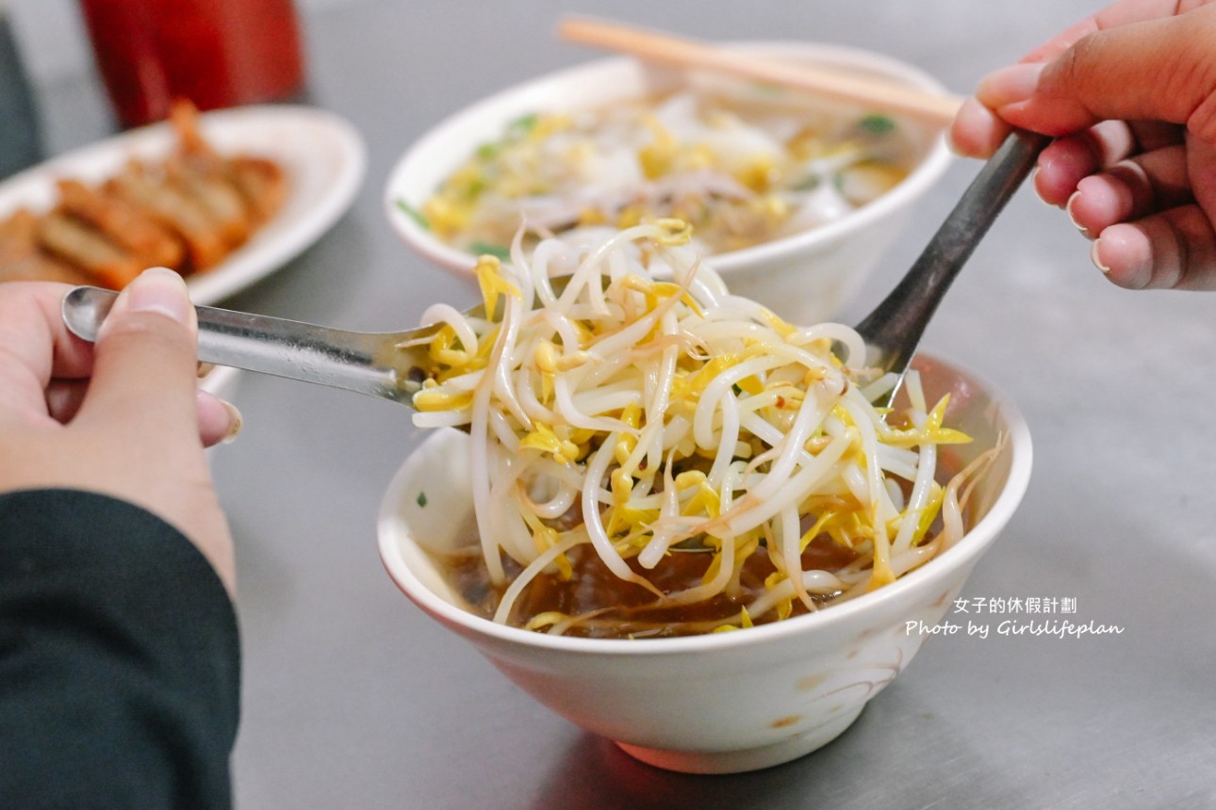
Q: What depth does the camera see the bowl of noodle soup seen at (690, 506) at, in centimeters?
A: Depth: 37.8 centimeters.
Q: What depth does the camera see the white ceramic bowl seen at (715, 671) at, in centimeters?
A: Depth: 34.6 centimeters.
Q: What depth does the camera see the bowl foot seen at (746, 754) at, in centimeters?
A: Depth: 39.9 centimeters.
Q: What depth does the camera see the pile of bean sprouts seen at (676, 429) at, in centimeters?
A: Depth: 38.7 centimeters.
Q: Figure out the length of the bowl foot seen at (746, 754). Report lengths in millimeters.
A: That's around 56 millimeters.
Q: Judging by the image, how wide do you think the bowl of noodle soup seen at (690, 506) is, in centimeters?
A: Looks like 12.5 centimeters.
